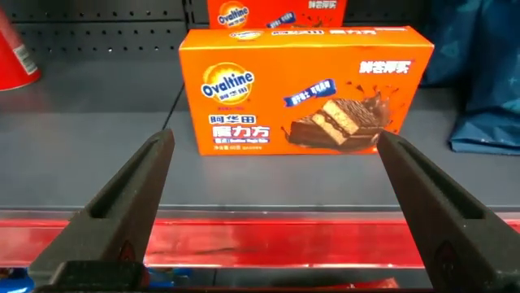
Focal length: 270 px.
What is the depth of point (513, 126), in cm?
24.1
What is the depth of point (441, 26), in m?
0.333
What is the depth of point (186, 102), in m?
0.329
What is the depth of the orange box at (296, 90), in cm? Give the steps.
Real size ≈ 18.4 cm
Edges: (186, 92), (415, 89)
Apparent size = √((415 − 186)² + (92 − 89)²) = 229 px
Depth = focal length × real size / apparent size = 270 × 18.4 / 229 = 21.7 cm
